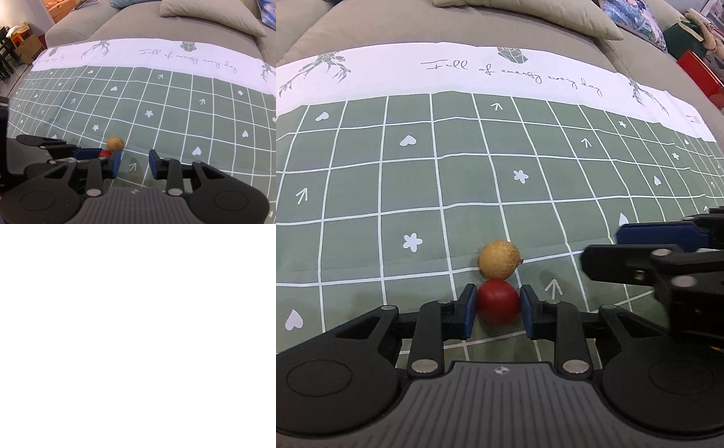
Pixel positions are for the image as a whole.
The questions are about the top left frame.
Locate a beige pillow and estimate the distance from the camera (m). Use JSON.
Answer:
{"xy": [208, 15], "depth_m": 0.376}

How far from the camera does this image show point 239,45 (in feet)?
1.10

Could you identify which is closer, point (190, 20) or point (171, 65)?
point (171, 65)

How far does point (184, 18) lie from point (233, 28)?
0.20 meters

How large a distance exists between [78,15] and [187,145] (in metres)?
0.80

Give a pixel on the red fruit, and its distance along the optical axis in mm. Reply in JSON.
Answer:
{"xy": [105, 153], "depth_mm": 209}

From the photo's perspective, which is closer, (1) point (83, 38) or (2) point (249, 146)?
(2) point (249, 146)

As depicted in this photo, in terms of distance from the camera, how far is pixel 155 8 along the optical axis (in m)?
0.54

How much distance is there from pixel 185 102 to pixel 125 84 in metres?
0.14

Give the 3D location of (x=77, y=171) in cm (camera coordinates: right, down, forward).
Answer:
(-4.1, 4.0, 8.2)

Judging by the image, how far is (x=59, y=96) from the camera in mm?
332

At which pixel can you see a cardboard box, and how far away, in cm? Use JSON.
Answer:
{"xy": [28, 48], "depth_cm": 122.9}

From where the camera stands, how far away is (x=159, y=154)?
214 millimetres

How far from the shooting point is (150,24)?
453mm

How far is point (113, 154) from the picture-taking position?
12.0 centimetres

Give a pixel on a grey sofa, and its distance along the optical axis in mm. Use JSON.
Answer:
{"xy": [137, 19], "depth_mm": 500}

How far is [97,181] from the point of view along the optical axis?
65 mm

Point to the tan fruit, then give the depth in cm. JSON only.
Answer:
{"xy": [115, 142], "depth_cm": 21.6}

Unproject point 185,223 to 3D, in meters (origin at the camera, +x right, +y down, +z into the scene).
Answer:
(0.017, 0.038, 0.034)

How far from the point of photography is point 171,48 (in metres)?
0.36

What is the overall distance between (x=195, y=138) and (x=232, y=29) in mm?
489

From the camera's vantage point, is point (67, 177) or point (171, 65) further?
point (171, 65)
